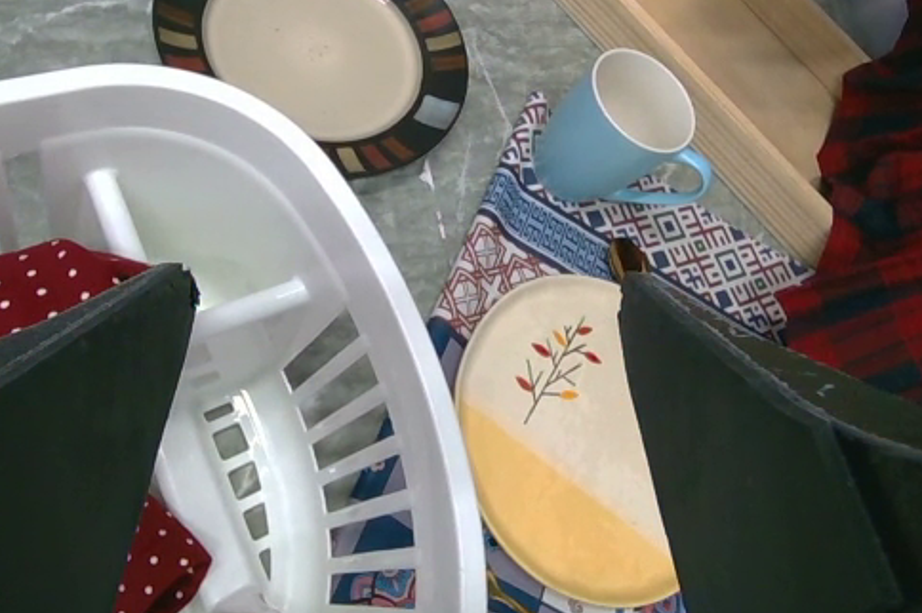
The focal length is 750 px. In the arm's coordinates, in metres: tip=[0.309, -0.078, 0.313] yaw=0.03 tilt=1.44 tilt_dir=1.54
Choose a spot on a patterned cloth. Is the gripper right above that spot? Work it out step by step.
Patterned cloth: pixel (522, 238)
Where the gripper would land: (215, 493)
Gap right in the image ≈ 0.192 m
Gap up in the image ≈ 0.193 m
Image right, in the arm's axes = (cos(yaw), sin(yaw)) = (cos(0.03), sin(0.03)) = (1.000, 0.030)
Image up, in the arm's axes = (-sin(yaw), cos(yaw)) = (-0.030, 1.000)
Move = gap right × image right + gap up × image up = 0.192 × (1.000, 0.030) + 0.193 × (-0.030, 1.000) = (0.186, 0.199) m
New position = tip + move = (0.309, -0.078) + (0.186, 0.199) = (0.495, 0.121) m
Distance to move = √(0.186² + 0.199²) = 0.272 m
Lined up (within 0.02 m)? 0.272 ≥ 0.02, so no
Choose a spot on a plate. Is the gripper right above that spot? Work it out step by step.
Plate: pixel (286, 6)
Where the gripper would land: (215, 493)
Gap right in the image ≈ -0.001 m
Gap up in the image ≈ 0.336 m
Image right, in the arm's axes = (cos(yaw), sin(yaw)) = (cos(0.03), sin(0.03)) = (1.000, 0.030)
Image up, in the arm's axes = (-sin(yaw), cos(yaw)) = (-0.030, 1.000)
Move = gap right × image right + gap up × image up = -0.001 × (1.000, 0.030) + 0.336 × (-0.030, 1.000) = (-0.011, 0.336) m
New position = tip + move = (0.309, -0.078) + (-0.011, 0.336) = (0.298, 0.258) m
Distance to move = √((-0.011)² + 0.336²) = 0.336 m
Lined up (within 0.02 m)? 0.336 ≥ 0.02, so no
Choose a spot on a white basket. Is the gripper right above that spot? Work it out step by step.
White basket: pixel (162, 164)
Where the gripper would land: (215, 493)
Gap right in the image ≈ -0.055 m
Gap up in the image ≈ 0.124 m
Image right, in the arm's axes = (cos(yaw), sin(yaw)) = (cos(0.03), sin(0.03)) = (1.000, 0.030)
Image up, in the arm's axes = (-sin(yaw), cos(yaw)) = (-0.030, 1.000)
Move = gap right × image right + gap up × image up = -0.055 × (1.000, 0.030) + 0.124 × (-0.030, 1.000) = (-0.059, 0.122) m
New position = tip + move = (0.309, -0.078) + (-0.059, 0.122) = (0.250, 0.044) m
Distance to move = √((-0.059)² + 0.122²) = 0.136 m
Lined up (within 0.02 m)? 0.136 ≥ 0.02, so no
